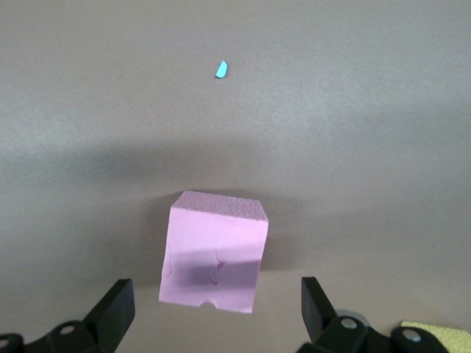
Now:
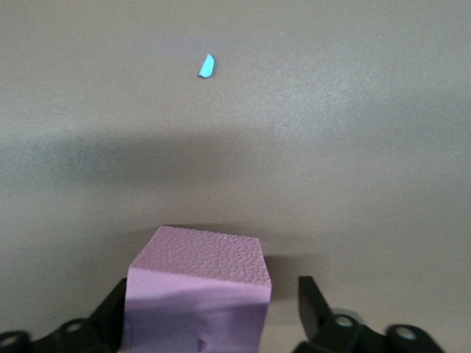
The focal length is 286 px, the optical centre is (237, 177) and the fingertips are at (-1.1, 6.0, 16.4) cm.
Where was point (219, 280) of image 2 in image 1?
[233, 217]
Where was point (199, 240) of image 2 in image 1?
[216, 199]
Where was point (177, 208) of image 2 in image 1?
[197, 177]
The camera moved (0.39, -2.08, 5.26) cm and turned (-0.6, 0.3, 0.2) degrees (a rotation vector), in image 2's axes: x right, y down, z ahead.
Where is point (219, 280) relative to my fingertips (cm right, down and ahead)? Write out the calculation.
In image 1: (233, 217)
Lens distortion: small
Without the rotation = (233, 217) rotated by (0.6, -0.3, -0.2) degrees = (232, 214)
Disparity in y = 214 − 280 = -66 px
Pixels from centre = 214 − 177 = 37 px
Depth = (focal length × move down − pixels from centre × move ahead) ÷ disparity = (286 × (-2.08) − 37 × 5.26) ÷ (-66) = (-594.88 − 194.62) ÷ (-66) = -789.5 ÷ (-66) = 12.0 cm
Right of the camera = (x − centre x) × depth ÷ focal length = (219 − 237) × 12.0 ÷ 286 = -0.8 cm
Down from the camera = (y − centre y) × depth ÷ focal length = (280 − 177) × 12.0 ÷ 286 = 4.3 cm
From the fingertips = (right, down, depth) − fingertips = (-0.8, 4.3, 12.0) − (-1.1, 6.0, 16.4) = (0.3, -1.7, -4.4) cm
Between the fingers? no
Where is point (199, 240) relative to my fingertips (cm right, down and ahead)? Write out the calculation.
In image 1: (216, 199)
Lens distortion: small
Without the rotation = (216, 199) rotated by (0.6, -0.3, -0.2) degrees = (215, 196)
Disparity in y = 196 − 240 = -44 px
Pixels from centre = 196 − 177 = 19 px
Depth = (focal length × move down − pixels from centre × move ahead) ÷ disparity = (286 × (-2.08) − 19 × 5.26) ÷ (-44) = (-594.88 − 99.94) ÷ (-44) = -694.82 ÷ (-44) = 15.8 cm
Right of the camera = (x − centre x) × depth ÷ focal length = (199 − 237) × 15.8 ÷ 286 = -2.1 cm
Down from the camera = (y − centre y) × depth ÷ focal length = (240 − 177) × 15.8 ÷ 286 = 3.5 cm
From the fingertips = (right, down, depth) − fingertips = (-2.1, 3.5, 15.8) − (-1.1, 6.0, 16.4) = (-1.0, -2.5, -0.6) cm
Between the fingers? no
